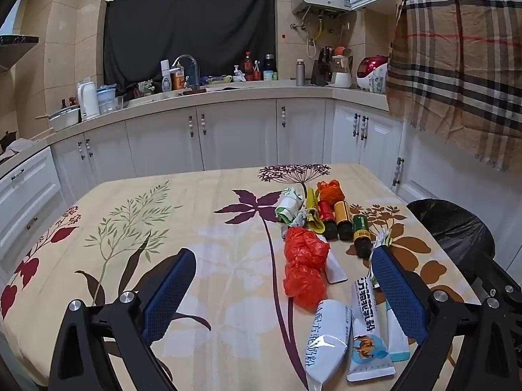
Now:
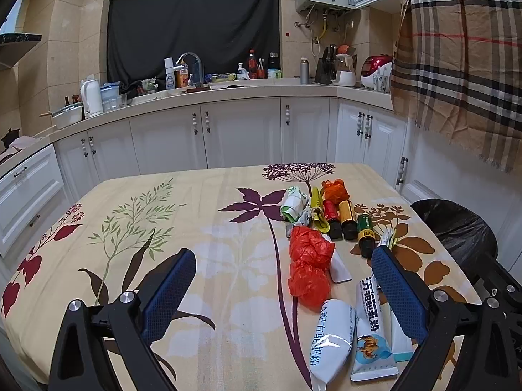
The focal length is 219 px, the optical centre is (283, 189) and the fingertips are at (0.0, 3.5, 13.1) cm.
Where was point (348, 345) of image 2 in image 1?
[343, 345]
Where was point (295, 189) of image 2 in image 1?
[290, 190]
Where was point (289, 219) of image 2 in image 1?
[284, 220]
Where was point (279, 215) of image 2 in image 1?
[274, 216]
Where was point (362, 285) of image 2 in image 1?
[357, 285]
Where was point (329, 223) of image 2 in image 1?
[324, 223]
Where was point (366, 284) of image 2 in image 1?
[361, 284]
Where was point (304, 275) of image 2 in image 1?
[299, 275]
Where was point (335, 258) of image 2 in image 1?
[330, 258]
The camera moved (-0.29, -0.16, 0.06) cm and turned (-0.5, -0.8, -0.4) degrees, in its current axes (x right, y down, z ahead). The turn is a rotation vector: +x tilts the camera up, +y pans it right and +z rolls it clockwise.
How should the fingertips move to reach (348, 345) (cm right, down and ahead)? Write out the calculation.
Match in image 1: (343, 345)
Lens distortion: too large to triangulate
Depth ≈ 14.0 cm
Right of the camera ≈ 5.3 cm
Down from the camera ≈ 12.8 cm
From the fingertips = (right, down, depth) − fingertips = (5.3, 12.8, 14.0) − (0.0, 3.5, 13.1) = (5.3, 9.3, 0.9) cm
Is that point where the fingertips would close? no
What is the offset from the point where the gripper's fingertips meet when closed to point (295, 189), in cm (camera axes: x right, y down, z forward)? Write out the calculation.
Match in image 1: (290, 190)
Lens distortion: small
Without the rotation = (290, 190) rotated by (0.5, 0.8, 0.4) degrees = (293, 188)
Shift in x = 293 − 295 = -2 px, too small to triangulate
Depth ≈ 37.9 cm
Right of the camera = (x − centre x) × depth / focal length = (295 − 283) × 37.9 / 219 = 2.1 cm
Down from the camera = (y − centre y) × depth / focal length = (189 − 189) × 37.9 / 219 = 0.0 cm
From the fingertips = (right, down, depth) − fingertips = (2.1, 0.0, 37.9) − (0.0, 3.5, 13.1) = (2.1, -3.5, 24.8) cm
Is that point where the fingertips would close? no
